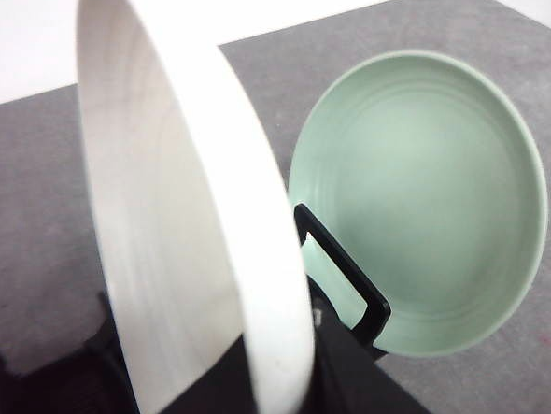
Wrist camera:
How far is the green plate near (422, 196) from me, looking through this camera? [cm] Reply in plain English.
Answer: The z-distance from the camera to the green plate near (422, 196) is 29.2 cm.
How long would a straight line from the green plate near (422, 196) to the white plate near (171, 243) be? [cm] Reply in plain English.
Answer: The estimated distance from the white plate near (171, 243) to the green plate near (422, 196) is 17.8 cm.
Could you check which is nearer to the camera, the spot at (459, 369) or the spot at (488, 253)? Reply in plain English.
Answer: From the camera's viewpoint, the closer of the spot at (459, 369) and the spot at (488, 253) is the spot at (488, 253).
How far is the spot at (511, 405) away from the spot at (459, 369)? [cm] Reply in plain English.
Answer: The straight-line distance between the spot at (511, 405) and the spot at (459, 369) is 4.1 cm.
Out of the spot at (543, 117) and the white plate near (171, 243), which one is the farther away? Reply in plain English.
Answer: Between the spot at (543, 117) and the white plate near (171, 243), the object deeper in the scene is the spot at (543, 117).
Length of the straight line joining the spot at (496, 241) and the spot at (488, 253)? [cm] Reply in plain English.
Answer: The spot at (496, 241) and the spot at (488, 253) sit about 0.9 cm from each other.
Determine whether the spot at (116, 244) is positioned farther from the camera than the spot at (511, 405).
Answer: No.
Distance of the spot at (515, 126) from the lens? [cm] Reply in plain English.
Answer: The spot at (515, 126) lies at roughly 22.6 cm from the camera.
